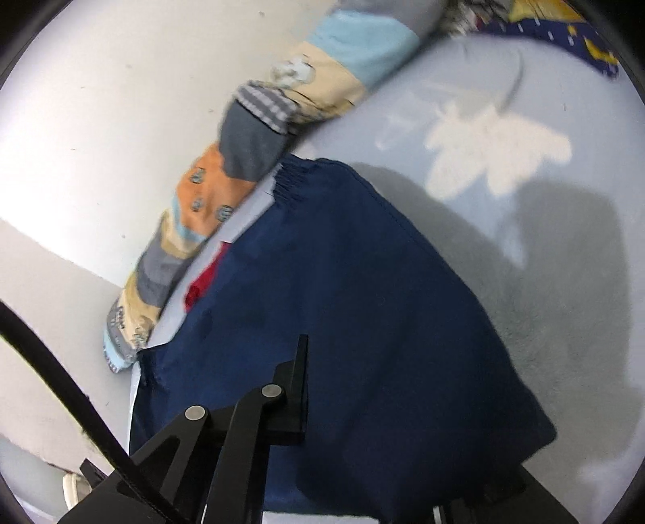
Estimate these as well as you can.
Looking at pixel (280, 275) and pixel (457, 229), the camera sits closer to pixel (457, 229).
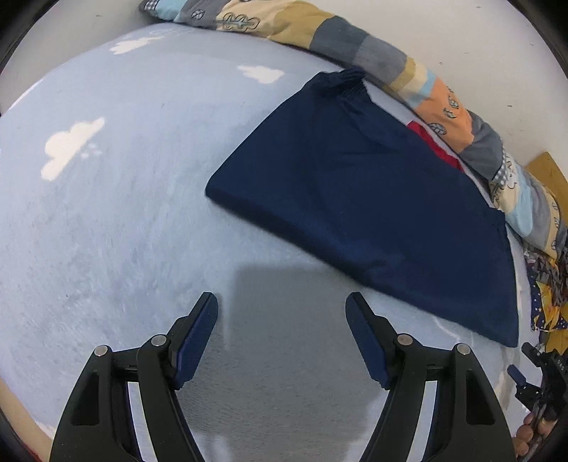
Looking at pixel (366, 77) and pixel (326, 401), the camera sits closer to pixel (326, 401).
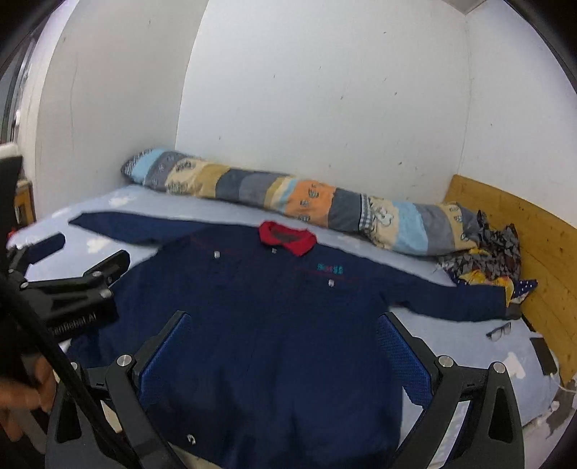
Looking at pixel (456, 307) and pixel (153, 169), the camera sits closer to pixel (456, 307).
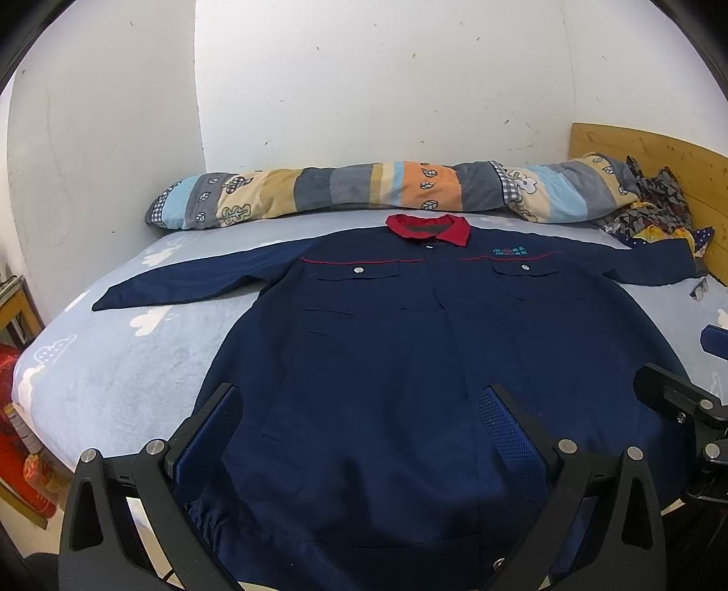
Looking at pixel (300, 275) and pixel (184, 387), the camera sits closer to pixel (184, 387).
